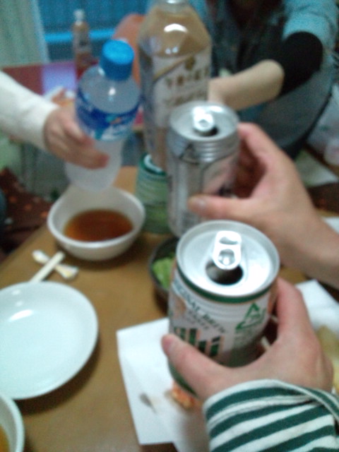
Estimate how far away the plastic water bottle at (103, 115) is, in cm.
42.0
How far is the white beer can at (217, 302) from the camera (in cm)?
23.9
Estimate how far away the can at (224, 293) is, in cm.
23.9
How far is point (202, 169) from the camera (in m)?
0.325
